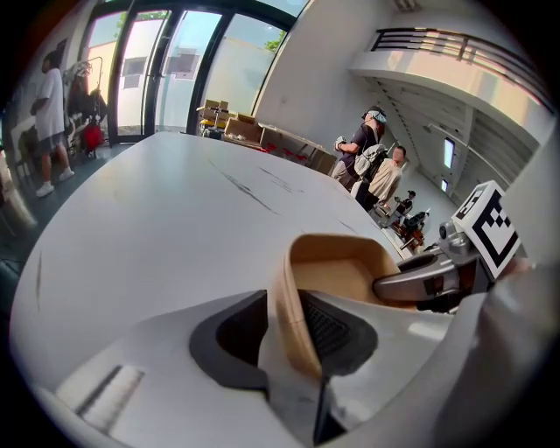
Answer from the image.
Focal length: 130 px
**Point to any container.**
(341,271)

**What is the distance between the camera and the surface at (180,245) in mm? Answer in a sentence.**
The image puts the surface at (180,245) at a depth of 112mm.

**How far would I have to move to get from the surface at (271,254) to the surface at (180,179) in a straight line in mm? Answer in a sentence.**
Going straight from the surface at (271,254) to the surface at (180,179) covers 183mm.

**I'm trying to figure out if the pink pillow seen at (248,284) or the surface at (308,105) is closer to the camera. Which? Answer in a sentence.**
There isn't a pink pillow in this view.

